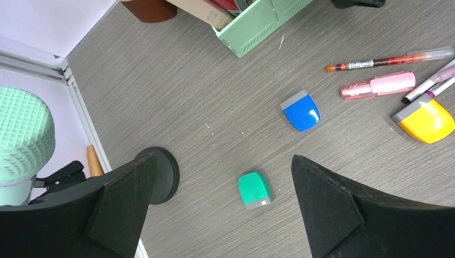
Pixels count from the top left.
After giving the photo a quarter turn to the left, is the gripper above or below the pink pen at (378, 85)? below
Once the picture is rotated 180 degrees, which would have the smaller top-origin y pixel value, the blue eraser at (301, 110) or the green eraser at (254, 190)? the green eraser
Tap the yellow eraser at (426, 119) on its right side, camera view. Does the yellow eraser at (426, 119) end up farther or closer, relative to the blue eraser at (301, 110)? closer
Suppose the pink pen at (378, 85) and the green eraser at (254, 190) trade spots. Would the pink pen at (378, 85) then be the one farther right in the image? no
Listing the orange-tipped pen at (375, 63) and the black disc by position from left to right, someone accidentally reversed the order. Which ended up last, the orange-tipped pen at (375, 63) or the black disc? the black disc
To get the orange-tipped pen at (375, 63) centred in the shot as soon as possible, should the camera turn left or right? right
